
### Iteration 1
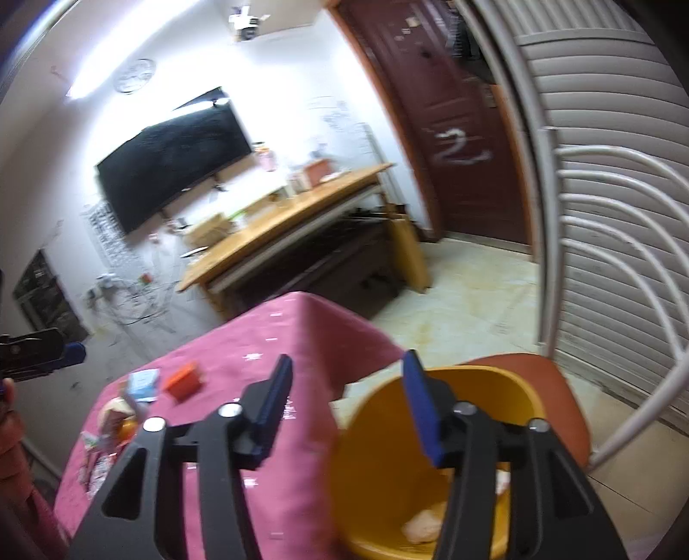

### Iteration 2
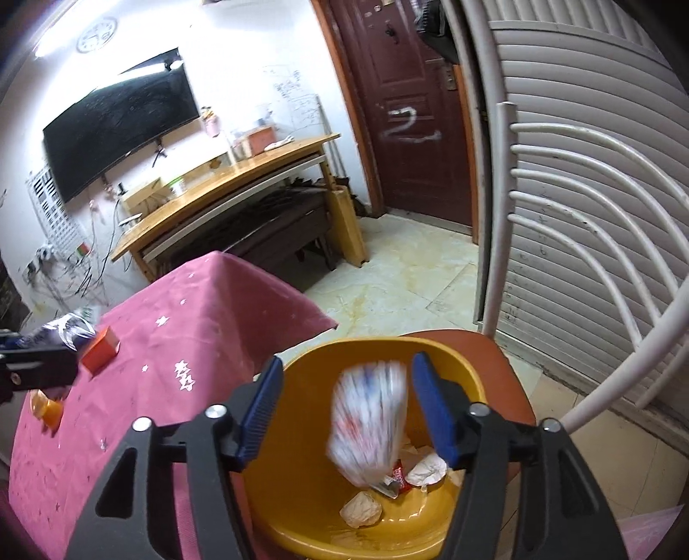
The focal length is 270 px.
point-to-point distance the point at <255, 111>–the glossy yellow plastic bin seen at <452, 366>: 182 cm
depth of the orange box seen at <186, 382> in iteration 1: 25 cm
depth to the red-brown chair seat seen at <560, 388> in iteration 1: 35 cm
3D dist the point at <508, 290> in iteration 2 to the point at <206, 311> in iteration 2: 82 cm
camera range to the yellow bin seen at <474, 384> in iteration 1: 27 cm
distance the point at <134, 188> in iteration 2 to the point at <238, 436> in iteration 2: 164 cm
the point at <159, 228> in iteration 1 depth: 130 cm
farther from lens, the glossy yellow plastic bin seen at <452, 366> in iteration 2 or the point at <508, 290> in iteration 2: The point at <508, 290> in iteration 2
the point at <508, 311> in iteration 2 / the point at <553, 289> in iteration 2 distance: 20 cm
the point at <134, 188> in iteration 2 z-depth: 104 cm
